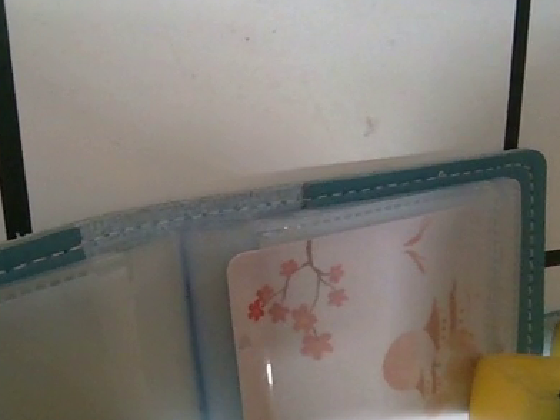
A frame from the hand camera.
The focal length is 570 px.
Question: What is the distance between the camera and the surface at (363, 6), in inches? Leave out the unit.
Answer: 4.2

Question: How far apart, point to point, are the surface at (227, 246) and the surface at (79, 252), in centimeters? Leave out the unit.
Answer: 2.5

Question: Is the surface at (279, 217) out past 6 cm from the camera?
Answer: yes

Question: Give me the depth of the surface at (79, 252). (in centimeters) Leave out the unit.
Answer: 8.9

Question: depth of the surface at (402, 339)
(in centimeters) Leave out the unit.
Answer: 11.5

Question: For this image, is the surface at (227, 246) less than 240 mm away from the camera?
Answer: yes

